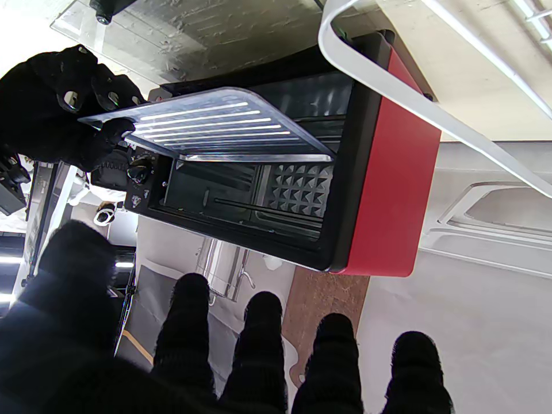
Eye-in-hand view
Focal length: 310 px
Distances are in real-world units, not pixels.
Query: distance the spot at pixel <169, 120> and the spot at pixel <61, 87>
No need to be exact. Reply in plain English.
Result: The distance from the spot at pixel <169, 120> to the spot at pixel <61, 87> is 0.09 m.
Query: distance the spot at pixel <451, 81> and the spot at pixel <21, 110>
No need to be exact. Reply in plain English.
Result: The distance from the spot at pixel <451, 81> to the spot at pixel <21, 110> is 0.39 m.
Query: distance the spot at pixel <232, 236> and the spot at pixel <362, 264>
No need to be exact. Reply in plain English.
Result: The distance from the spot at pixel <232, 236> to the spot at pixel <362, 264> is 0.11 m.
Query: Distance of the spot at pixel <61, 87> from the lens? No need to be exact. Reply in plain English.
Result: The distance from the camera to the spot at pixel <61, 87> comes out to 0.25 m.
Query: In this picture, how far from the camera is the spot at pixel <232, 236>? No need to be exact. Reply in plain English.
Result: Relative to the camera, the spot at pixel <232, 236> sits at a depth of 0.27 m.
